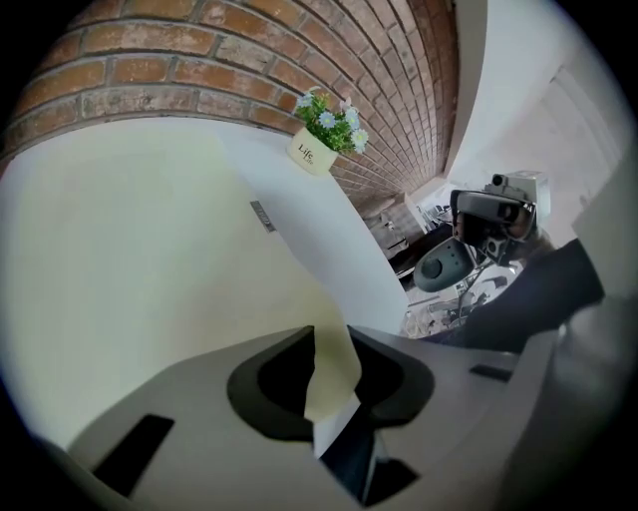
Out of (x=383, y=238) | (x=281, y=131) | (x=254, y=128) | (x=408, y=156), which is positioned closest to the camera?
(x=254, y=128)

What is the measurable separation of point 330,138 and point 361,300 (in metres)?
0.343

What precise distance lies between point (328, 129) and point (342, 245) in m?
0.249

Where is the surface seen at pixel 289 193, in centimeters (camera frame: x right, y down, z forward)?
(-6.3, -12.0, 27.6)

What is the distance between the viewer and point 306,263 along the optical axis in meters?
0.226

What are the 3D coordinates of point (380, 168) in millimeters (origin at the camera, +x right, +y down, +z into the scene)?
(398, -596, 910)

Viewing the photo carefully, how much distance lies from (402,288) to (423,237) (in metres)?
1.116

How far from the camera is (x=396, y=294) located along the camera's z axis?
0.353 m

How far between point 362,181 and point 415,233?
0.721 m

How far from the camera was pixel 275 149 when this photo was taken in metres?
0.318

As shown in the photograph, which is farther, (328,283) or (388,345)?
(328,283)

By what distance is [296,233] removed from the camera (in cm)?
24.2

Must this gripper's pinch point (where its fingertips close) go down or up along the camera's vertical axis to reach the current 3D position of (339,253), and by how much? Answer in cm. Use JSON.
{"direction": "up", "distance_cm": 5.8}

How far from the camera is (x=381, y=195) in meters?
1.521

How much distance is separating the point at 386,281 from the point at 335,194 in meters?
0.261

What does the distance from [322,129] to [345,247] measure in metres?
0.262

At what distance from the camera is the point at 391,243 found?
2.629 metres

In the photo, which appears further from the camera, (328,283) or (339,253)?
(339,253)

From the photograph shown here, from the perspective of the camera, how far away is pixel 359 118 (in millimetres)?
443

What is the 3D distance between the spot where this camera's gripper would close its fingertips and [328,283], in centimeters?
12.5

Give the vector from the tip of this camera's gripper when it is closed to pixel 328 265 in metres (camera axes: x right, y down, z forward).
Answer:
(0.003, -0.035, 0.144)

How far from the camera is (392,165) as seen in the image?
3.118ft

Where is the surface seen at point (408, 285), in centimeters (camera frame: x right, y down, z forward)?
(86.7, 30.8, 138.3)

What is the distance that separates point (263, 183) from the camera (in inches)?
9.69

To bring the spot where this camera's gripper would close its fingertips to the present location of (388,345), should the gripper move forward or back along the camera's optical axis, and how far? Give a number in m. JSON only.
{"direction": "back", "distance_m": 0.045}

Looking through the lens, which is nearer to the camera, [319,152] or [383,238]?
[319,152]

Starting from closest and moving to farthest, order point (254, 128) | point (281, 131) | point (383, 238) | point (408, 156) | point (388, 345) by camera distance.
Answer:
point (388, 345) < point (254, 128) < point (281, 131) < point (408, 156) < point (383, 238)
